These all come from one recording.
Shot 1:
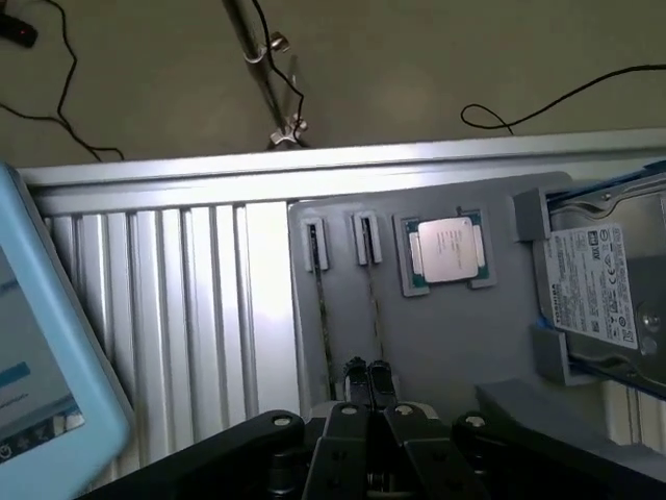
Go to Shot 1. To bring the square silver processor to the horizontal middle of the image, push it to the left.
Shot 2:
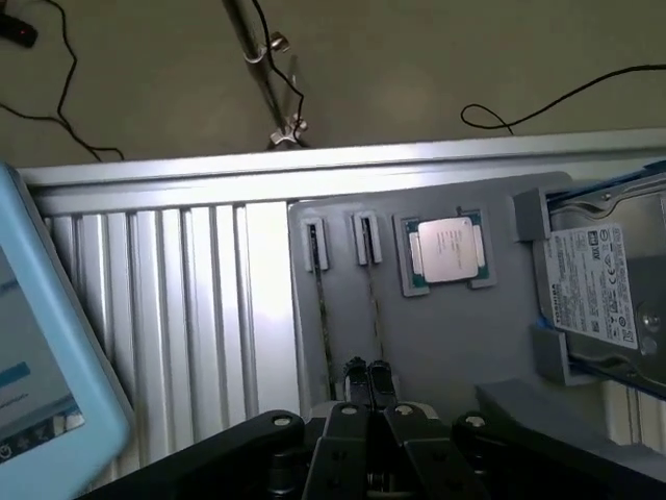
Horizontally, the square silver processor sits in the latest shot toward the right.
